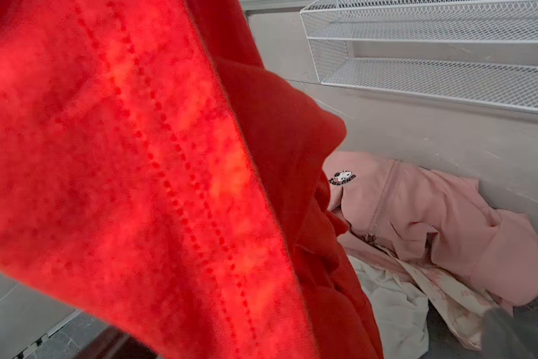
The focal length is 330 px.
Horizontally in the photo, is the path from the red cloth at pixel x=82, y=127 to the white garment at pixel x=399, y=303 to the right or to the left? Answer: Right.
to bring the white garment at pixel x=399, y=303 to the red cloth at pixel x=82, y=127, closer to camera or farther from camera? Answer: Closer.
The red cloth at pixel x=82, y=127 is the goal: which vertical direction on screen gets the white garment at pixel x=399, y=303 there? Answer: Up.
